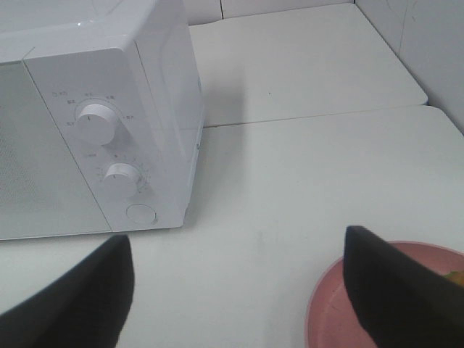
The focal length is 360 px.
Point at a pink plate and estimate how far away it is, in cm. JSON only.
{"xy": [332, 326], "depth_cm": 34.9}
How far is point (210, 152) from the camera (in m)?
0.59
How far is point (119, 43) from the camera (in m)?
0.32
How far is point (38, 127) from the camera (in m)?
0.37
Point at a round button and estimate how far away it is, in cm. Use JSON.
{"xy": [141, 214], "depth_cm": 44.8}
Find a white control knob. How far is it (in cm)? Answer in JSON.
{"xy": [97, 122], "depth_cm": 34.4}
